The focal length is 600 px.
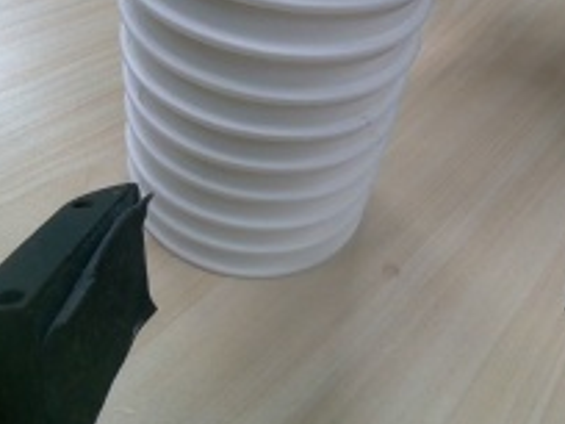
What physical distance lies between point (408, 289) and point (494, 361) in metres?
0.036

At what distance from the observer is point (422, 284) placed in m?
0.213

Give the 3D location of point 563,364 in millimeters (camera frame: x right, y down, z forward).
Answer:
(94, 51, 199)

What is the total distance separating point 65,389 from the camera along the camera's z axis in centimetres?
7.3

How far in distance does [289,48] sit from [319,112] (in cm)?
2.4

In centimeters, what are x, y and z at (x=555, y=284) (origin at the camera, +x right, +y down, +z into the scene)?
(10.1, 2.7, 22.1)

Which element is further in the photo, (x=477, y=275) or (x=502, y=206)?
(x=502, y=206)

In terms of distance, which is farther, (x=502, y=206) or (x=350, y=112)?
(x=502, y=206)

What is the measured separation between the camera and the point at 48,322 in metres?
0.071

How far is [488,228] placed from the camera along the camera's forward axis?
0.770ft

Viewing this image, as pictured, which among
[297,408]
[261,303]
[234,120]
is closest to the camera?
[234,120]

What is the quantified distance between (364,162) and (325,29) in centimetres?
5.9

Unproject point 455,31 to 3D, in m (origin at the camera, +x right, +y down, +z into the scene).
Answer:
(0.097, -0.101, 0.327)

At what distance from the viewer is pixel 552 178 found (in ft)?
0.847

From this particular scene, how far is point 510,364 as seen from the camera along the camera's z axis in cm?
19.7

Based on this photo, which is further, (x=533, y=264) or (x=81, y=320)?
(x=533, y=264)

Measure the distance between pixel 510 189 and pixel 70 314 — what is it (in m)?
0.216

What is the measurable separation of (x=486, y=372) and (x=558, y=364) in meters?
0.027

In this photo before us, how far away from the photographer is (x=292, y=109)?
15.3 cm

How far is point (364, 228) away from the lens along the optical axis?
226 millimetres

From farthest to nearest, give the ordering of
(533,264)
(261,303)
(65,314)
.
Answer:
(533,264), (261,303), (65,314)

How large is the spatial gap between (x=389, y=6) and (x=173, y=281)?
4.45 inches

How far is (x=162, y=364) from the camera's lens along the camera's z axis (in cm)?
18.2
